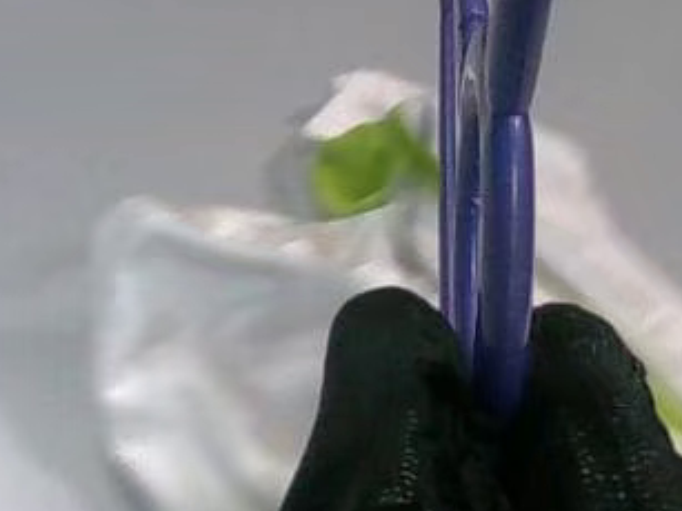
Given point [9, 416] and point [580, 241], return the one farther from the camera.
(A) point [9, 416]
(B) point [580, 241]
(B)
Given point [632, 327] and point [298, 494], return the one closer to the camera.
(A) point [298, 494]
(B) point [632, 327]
(A)
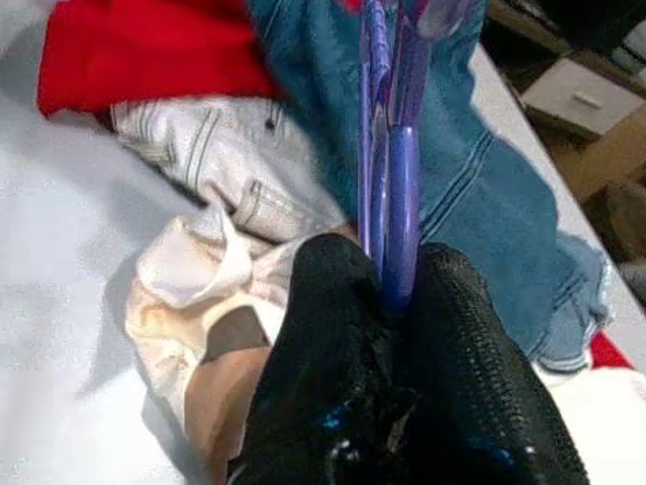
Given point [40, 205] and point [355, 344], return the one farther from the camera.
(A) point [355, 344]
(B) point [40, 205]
(B)
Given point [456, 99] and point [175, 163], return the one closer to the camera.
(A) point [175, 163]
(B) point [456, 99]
(A)
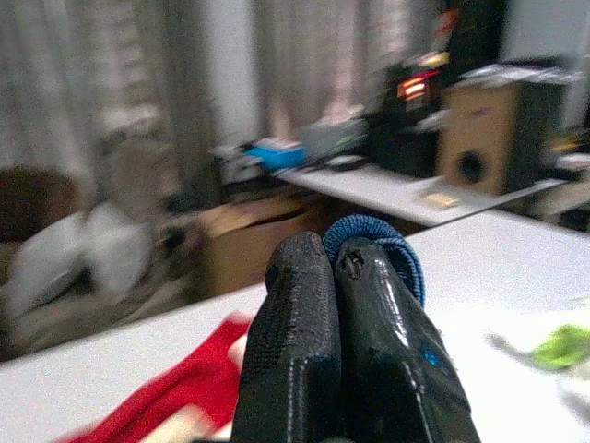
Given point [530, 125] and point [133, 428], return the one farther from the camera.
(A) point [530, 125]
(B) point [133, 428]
(A)
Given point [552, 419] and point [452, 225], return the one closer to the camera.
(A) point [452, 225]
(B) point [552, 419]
(B)
